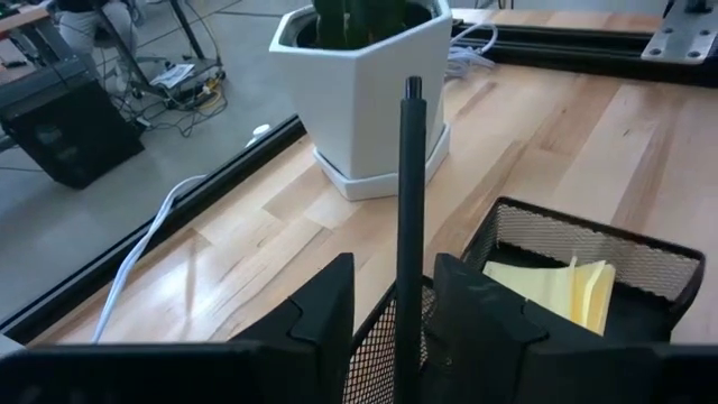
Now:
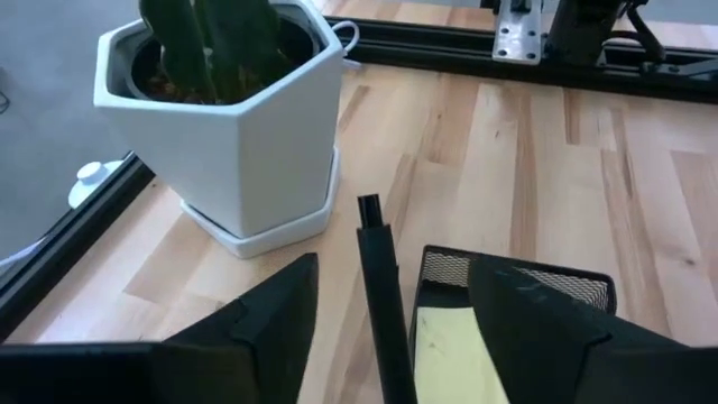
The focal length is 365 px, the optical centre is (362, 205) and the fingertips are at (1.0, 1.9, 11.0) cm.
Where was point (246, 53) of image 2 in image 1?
[376, 20]
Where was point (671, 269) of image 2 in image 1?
out of view
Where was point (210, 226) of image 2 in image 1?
[330, 169]
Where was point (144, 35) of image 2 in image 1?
[310, 16]
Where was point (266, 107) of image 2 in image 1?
[379, 54]
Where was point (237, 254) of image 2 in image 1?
[345, 194]
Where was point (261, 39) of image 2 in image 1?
[390, 11]
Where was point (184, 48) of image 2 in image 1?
[331, 14]
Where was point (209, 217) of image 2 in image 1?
[330, 161]
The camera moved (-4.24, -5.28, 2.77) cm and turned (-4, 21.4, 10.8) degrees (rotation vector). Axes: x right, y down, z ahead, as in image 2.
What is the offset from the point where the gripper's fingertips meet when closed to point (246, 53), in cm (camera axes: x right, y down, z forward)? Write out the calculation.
Same point in image 1: (376, 20)
Lens distortion: small
With the camera's turn undone = (376, 20) rotated by (4, -21.4, -10.8) degrees = (190, -15)
Disparity in y = -15 - 53 = -68 px
Pixels from centre = -15 - 205 = -220 px
Depth = (focal length * move down - pixels from centre * move ahead) / disparity = (365 * (-5.28) - (-220) * 2.77) / (-68) = (-1927.2 - (-609.4)) / (-68) = -1317.8 / (-68) = 19.4 cm
Right of the camera = (x - centre x) * depth / focal length = (246 - 362) * 19.4 / 365 = -6.2 cm
Down from the camera = (y - centre y) * depth / focal length = (53 - 205) * 19.4 / 365 = -8.1 cm
Offset = (right, down, depth) - fingertips = (-6.2, -8.1, 19.4) - (1.0, 1.9, 11.0) = (-7.2, -10.0, 8.4) cm
If I closed now, would that point be between the fingertips? no
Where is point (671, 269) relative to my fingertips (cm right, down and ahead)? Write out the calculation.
Same point in image 1: out of view, so can't triangulate
Estimated depth: about 24.9 cm
Right of the camera: about 21.4 cm
Down from the camera: about 4.5 cm
Offset = (right, down, depth) - fingertips = (21.4, 4.5, 24.9) - (1.0, 1.9, 11.0) = (20.4, 2.6, 13.9) cm
If I closed now, would that point be between the fingertips? no
